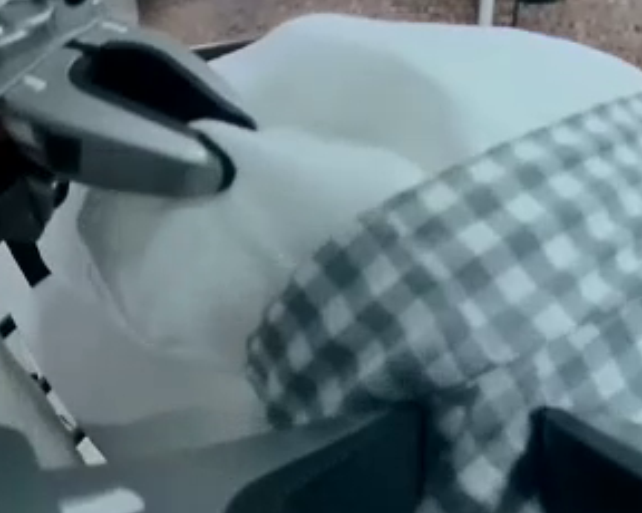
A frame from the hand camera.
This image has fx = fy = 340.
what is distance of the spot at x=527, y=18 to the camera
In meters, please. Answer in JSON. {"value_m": 1.967}
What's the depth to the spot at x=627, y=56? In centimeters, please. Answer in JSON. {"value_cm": 155.5}
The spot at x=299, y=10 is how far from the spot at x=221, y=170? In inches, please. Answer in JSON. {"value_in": 161.0}
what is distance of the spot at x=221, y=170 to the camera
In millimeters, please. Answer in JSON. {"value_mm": 151}
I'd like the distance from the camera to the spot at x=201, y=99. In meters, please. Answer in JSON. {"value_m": 0.183}
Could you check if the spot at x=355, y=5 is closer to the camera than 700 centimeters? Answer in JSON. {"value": true}
